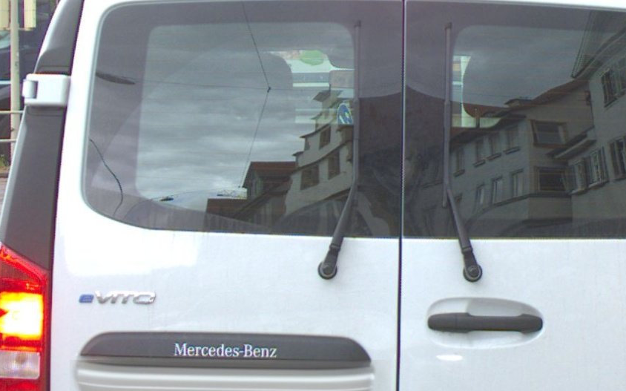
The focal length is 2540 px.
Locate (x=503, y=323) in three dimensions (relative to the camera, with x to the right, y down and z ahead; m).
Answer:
(0.41, 0.27, 5.43)

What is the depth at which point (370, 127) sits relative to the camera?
5.41 metres

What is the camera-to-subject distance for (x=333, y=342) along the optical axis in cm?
545

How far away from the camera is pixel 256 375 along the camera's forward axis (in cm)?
544

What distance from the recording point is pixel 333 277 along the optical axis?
17.8ft

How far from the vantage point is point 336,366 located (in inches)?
214

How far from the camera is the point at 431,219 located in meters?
5.46

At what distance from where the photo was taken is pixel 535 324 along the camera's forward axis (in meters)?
5.46

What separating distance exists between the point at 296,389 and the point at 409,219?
445 millimetres

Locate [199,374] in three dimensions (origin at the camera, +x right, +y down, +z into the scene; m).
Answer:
(-0.24, 0.38, 5.42)

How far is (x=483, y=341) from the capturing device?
540 centimetres

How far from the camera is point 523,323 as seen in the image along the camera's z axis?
5439 mm

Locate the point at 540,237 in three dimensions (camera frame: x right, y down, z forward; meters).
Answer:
(0.48, 0.09, 5.38)

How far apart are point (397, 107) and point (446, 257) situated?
358mm

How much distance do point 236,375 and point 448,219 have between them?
1.83 ft
